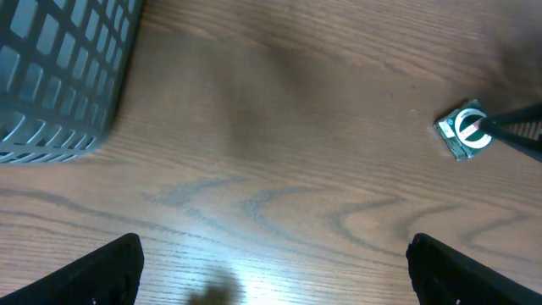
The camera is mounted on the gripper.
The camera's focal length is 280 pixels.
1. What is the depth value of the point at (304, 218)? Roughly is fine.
Around 36 cm.
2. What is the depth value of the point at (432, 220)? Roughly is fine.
Around 37 cm.
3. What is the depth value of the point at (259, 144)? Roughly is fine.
Around 36 cm.
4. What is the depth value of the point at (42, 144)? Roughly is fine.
Around 22 cm.
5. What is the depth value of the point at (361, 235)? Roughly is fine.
Around 36 cm.
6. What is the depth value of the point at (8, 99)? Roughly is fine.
Around 17 cm.
